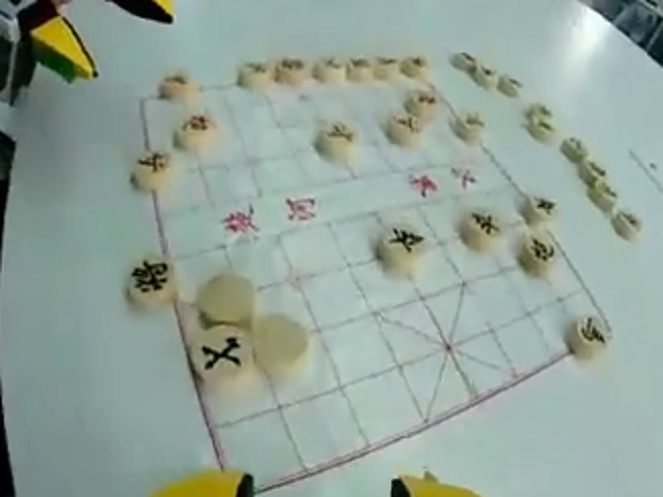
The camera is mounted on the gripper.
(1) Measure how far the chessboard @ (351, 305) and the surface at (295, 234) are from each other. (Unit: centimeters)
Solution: ~5.2 cm.
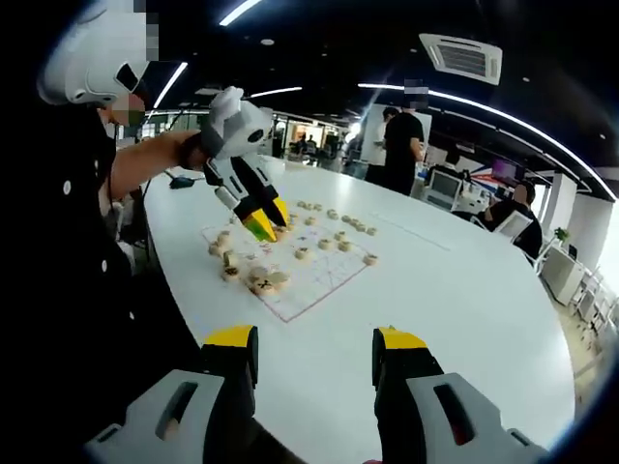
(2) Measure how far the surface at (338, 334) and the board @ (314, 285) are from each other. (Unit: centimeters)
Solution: ~9.1 cm.
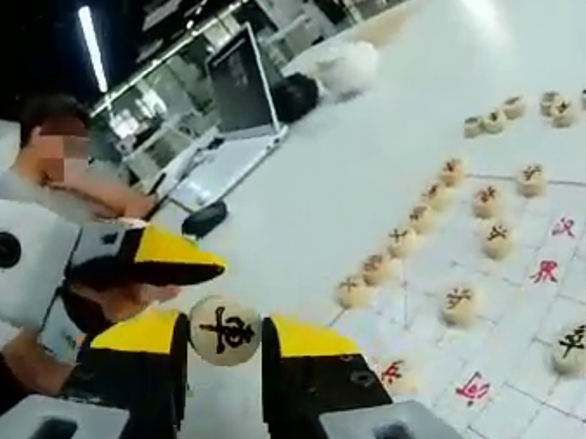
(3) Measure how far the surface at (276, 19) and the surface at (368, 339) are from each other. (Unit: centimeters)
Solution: ~610.6 cm.
